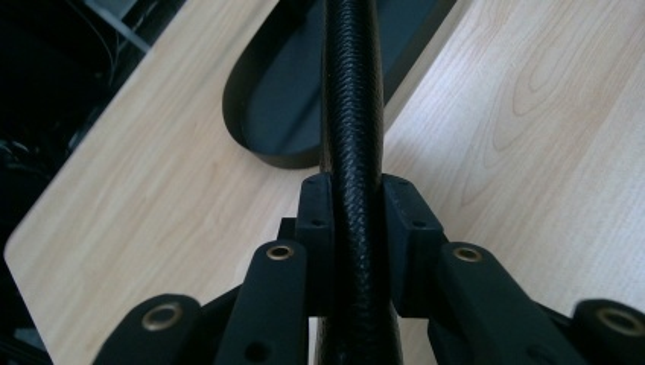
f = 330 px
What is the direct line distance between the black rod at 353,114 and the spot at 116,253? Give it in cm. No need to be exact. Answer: 33 cm
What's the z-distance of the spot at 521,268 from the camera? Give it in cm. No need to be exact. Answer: 20 cm
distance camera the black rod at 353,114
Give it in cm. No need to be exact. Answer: 12 cm
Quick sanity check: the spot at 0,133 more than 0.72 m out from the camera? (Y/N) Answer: Y
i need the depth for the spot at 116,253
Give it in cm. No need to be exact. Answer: 34 cm
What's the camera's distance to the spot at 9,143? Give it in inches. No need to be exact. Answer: 53 in
